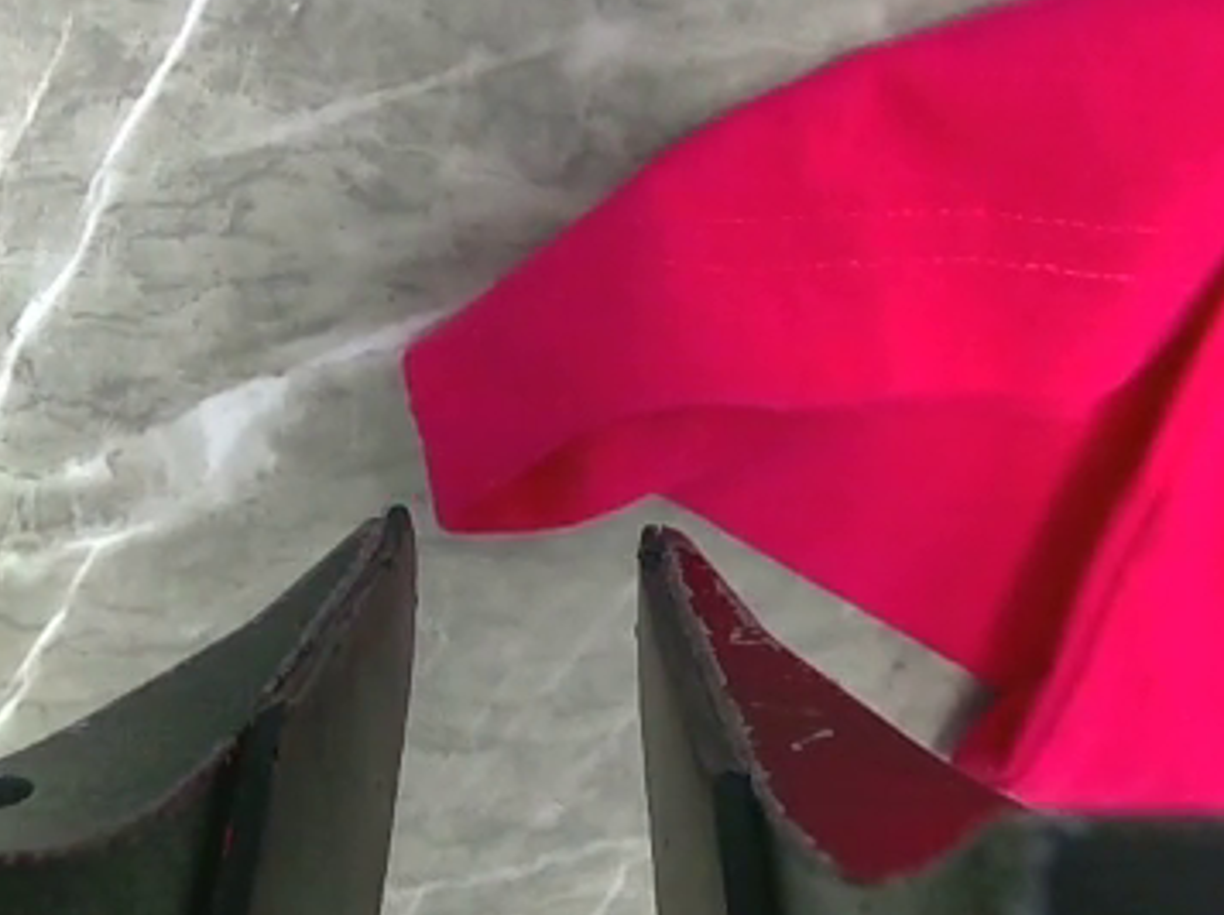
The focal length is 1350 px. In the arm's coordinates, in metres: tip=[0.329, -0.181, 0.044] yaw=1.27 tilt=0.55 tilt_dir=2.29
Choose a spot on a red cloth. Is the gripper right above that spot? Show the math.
Red cloth: pixel (1181, 330)
Spot straight below the gripper: (498, 501)
Gap right in the image ≈ 0.100 m
Gap up in the image ≈ 0.010 m
Image right, in the arm's axes = (cos(yaw), sin(yaw)) = (cos(1.27), sin(1.27)) = (0.296, 0.955)
Image up, in the arm's axes = (-sin(yaw), cos(yaw)) = (-0.955, 0.296)
Move = gap right * image right + gap up * image up = 0.100 * (0.296, 0.955) + 0.010 * (-0.955, 0.296) = (0.020, 0.098) m
New position = tip + move = (0.329, -0.181) + (0.020, 0.098) = (0.349, -0.083) m
Length of the move = sqrt(0.020^2 + 0.098^2) = 0.100 m
Lined up (within 0.02 m)? 0.100 >= 0.02, so no
